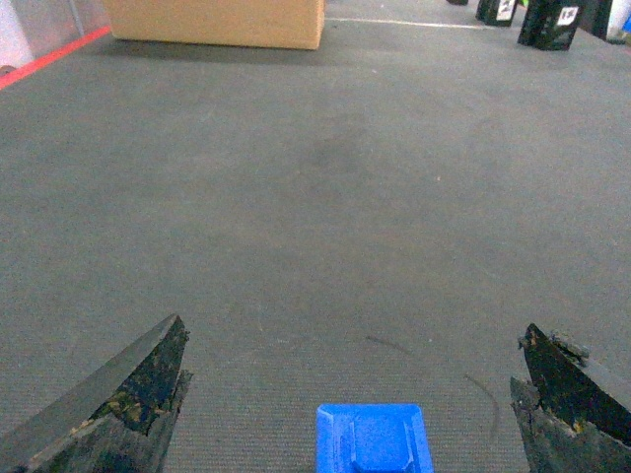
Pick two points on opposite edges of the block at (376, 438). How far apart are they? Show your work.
Physical size ≈ 4.3 cm
Edge pixels: (315, 438), (426, 438)
Size in pixels = 426 - 315 = 111 px
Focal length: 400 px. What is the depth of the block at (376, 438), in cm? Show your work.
Depth = focal length × physical size / size in pixels = 400 × 4.3 / 111 = 15.5 cm
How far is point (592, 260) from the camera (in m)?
0.364
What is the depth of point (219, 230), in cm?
37.6
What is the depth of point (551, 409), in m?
0.087
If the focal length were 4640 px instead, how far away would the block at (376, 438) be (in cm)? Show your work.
Depth = focal length × physical size / size in pixels = 4640 × 4.3 / 111 = 179.7 cm
